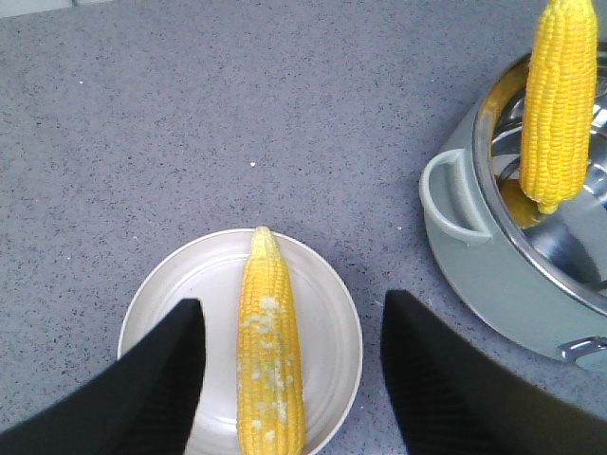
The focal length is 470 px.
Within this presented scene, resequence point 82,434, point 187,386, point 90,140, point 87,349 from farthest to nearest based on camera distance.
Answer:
point 90,140
point 87,349
point 187,386
point 82,434

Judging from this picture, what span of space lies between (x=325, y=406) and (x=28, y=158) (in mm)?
355

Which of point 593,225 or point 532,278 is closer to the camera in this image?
point 532,278

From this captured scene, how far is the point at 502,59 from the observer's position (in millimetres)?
539

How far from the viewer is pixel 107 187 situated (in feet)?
1.467

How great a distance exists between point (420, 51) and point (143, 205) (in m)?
0.346

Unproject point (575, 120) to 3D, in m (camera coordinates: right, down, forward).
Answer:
(0.212, -0.059, 0.358)

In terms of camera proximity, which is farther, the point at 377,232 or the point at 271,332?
the point at 377,232

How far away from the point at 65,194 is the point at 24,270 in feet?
0.250

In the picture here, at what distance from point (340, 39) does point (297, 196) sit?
0.675 ft

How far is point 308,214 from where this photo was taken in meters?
0.442

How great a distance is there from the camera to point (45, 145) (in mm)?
465

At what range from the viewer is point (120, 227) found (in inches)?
16.92

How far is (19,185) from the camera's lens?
0.446 meters

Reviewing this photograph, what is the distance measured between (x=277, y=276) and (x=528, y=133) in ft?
0.770

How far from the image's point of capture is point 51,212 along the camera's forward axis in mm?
435

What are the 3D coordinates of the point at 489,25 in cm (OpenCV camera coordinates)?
(23.2, -20.4, 56.1)

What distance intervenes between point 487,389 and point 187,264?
1.137 feet

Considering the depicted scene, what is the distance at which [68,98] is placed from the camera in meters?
0.490

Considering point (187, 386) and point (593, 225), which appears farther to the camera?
point (593, 225)

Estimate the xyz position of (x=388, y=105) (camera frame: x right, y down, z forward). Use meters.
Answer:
(0.102, -0.100, 0.503)

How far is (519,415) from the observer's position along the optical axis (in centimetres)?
6.7

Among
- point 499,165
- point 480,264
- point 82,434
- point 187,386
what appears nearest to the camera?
point 82,434
